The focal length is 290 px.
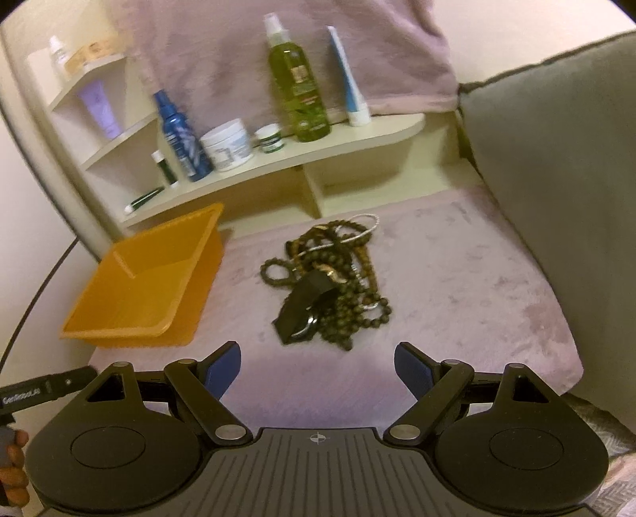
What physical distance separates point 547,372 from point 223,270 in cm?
38.4

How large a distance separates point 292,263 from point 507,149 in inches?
10.95

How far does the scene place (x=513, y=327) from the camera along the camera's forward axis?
203 mm

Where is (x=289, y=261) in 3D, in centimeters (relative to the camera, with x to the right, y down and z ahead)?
(-3.1, -1.5, 35.4)

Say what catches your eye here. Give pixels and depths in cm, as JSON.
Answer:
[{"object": "white jar", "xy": [228, 144], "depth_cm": 35.9}, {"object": "green spray bottle", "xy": [298, 87], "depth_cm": 30.9}, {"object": "mauve plush cloth", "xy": [456, 286], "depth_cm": 25.1}, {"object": "grey cushion", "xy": [557, 179], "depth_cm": 18.1}, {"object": "black strap", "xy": [306, 296], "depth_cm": 25.1}, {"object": "blue spray bottle", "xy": [181, 139], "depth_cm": 36.2}]

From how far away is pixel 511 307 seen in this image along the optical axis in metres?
0.216

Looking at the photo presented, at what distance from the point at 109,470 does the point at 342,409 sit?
0.650 ft

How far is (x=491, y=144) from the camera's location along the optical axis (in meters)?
0.272

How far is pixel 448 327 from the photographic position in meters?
0.228

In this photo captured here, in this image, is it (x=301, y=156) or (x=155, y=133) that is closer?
(x=301, y=156)

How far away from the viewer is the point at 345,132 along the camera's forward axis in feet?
1.139

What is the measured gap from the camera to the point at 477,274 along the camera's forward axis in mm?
252

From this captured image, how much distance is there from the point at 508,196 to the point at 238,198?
0.415m

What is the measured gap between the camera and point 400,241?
0.317m

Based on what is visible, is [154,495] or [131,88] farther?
[131,88]

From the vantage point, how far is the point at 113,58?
0.276 meters

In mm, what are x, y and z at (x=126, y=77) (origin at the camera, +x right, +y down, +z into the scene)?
(-312, -324, 332)

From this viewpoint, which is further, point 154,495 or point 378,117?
point 378,117
